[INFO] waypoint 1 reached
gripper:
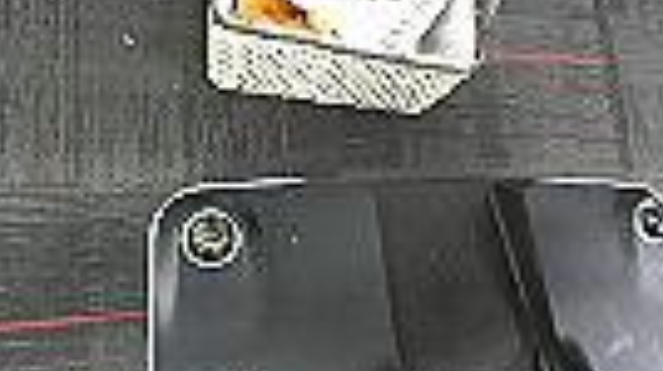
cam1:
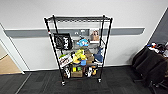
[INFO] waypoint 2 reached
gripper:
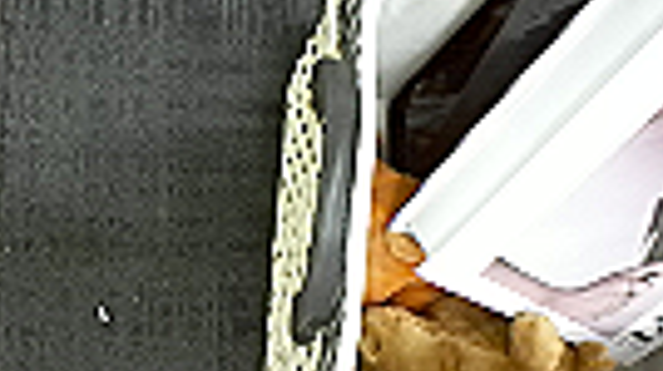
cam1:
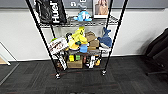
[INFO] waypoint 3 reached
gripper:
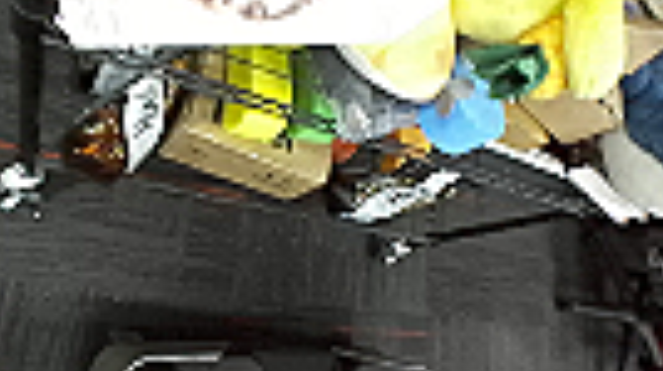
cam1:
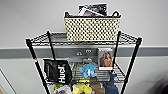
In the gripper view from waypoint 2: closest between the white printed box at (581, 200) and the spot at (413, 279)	The white printed box at (581, 200)
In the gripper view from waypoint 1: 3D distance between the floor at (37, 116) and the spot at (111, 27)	178 millimeters
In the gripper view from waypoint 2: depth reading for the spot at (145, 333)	328 millimeters
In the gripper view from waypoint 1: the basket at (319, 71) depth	674 millimeters
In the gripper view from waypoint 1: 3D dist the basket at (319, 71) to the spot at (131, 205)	344 millimeters
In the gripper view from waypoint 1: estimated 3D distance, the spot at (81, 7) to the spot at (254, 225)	507 millimeters
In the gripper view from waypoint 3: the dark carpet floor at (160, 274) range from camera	909 millimeters
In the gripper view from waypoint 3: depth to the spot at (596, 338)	1807 millimeters
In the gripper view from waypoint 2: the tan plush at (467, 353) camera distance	281 millimeters
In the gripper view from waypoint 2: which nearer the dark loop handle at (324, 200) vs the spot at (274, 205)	The dark loop handle at (324, 200)
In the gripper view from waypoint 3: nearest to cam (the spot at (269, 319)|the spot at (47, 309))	The spot at (47, 309)
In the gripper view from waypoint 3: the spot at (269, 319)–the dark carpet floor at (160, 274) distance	273 millimeters
